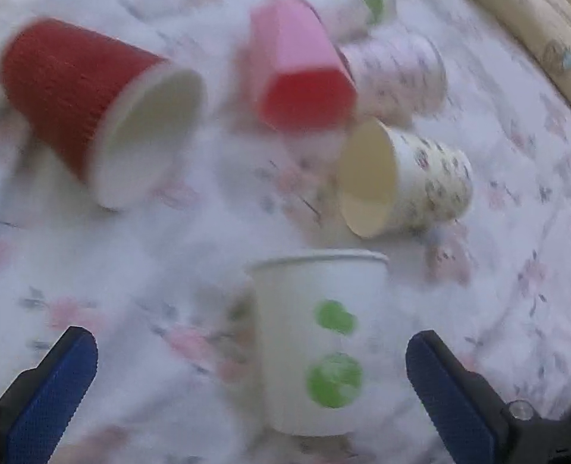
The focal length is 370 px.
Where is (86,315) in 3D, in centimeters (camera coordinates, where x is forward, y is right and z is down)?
(16.6, -10.2, 4.4)

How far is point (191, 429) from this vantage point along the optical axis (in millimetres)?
164

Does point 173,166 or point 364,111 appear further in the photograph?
point 364,111

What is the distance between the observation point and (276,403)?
15.7 cm

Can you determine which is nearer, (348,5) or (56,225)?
(56,225)

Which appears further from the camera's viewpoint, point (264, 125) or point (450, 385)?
point (264, 125)

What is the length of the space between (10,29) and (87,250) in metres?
0.190

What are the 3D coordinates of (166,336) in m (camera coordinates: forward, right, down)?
(0.182, -0.062, 0.056)

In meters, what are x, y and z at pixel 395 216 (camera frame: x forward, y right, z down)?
(0.196, 0.061, -0.009)

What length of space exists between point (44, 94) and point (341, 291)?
0.172m

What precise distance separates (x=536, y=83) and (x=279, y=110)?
364 mm

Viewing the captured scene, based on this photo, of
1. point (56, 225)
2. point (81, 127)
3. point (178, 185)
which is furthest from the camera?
point (178, 185)

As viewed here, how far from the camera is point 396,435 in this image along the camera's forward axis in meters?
0.182

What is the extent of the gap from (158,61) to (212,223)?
0.099 meters

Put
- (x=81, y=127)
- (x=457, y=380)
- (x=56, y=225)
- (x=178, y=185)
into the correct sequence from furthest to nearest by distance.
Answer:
(x=178, y=185)
(x=56, y=225)
(x=81, y=127)
(x=457, y=380)

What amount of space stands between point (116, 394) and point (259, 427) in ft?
0.251

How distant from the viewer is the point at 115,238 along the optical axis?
0.189 meters

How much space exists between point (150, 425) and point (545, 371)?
0.284 meters

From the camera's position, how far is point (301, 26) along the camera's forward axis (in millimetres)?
216

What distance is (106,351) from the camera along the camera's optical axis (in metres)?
0.164

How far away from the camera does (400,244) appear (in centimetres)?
24.0

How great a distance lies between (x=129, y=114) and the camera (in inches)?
5.52

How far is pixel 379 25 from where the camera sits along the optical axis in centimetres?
28.0
